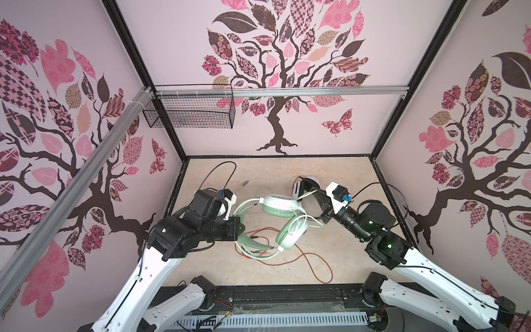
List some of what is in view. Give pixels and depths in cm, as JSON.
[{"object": "black base rail", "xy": [228, 298], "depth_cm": 75.2}, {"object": "black wire basket", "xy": [192, 106], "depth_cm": 96.2}, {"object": "red headphone cable", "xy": [304, 255], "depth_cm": 86.2}, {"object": "white slotted cable duct", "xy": [269, 320], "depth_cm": 71.8}]
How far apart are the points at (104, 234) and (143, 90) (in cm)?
59.3
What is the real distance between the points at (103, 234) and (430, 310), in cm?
101.1
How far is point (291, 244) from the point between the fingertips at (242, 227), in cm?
19.7
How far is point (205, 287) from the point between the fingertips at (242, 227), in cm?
22.7
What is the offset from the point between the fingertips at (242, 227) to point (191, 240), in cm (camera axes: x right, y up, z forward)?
-7.5, 3.1, -22.9
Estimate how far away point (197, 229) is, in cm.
45.2
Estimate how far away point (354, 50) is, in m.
0.826
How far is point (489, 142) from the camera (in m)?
0.619
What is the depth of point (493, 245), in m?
0.617
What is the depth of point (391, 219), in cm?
47.2
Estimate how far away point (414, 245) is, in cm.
93.9
